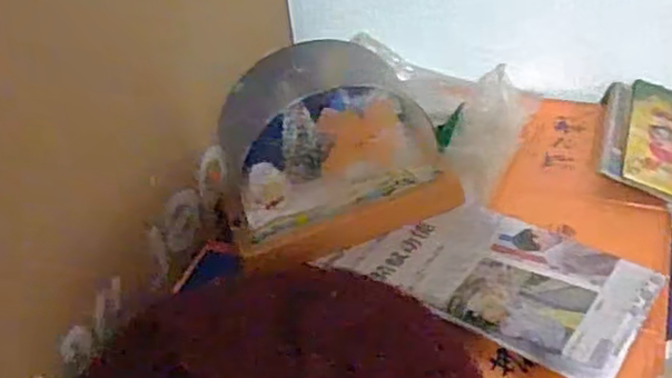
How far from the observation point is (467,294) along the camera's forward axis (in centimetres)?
46.0

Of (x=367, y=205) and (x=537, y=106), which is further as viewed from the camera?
(x=537, y=106)

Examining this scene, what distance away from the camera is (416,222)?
52.7 centimetres

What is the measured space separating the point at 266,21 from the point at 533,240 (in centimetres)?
28.3

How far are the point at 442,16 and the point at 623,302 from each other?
1.192 feet

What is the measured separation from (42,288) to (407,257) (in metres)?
0.22

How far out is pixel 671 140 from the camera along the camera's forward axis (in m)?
0.57

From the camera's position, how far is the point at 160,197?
0.50 meters

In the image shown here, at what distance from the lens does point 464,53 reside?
708 millimetres

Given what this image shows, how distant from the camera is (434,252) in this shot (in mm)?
499

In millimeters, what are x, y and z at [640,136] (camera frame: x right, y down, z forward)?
(240, -42, 567)

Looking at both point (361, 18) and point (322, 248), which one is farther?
point (361, 18)

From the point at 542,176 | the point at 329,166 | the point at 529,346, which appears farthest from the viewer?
the point at 542,176

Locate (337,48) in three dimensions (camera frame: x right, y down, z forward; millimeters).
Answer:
(3, -94, 505)

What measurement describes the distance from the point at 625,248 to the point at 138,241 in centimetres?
32.7

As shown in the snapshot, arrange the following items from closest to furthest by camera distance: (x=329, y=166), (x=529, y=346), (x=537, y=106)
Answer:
(x=529, y=346)
(x=329, y=166)
(x=537, y=106)

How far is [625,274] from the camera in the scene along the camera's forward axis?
454 mm

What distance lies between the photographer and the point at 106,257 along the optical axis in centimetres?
45.5

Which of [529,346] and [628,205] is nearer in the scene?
[529,346]

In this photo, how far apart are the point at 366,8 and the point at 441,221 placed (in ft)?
0.84

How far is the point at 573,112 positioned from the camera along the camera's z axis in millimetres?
633

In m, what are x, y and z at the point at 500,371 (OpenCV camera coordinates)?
(0.100, 0.111, 0.438)

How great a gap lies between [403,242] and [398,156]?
6.1 cm
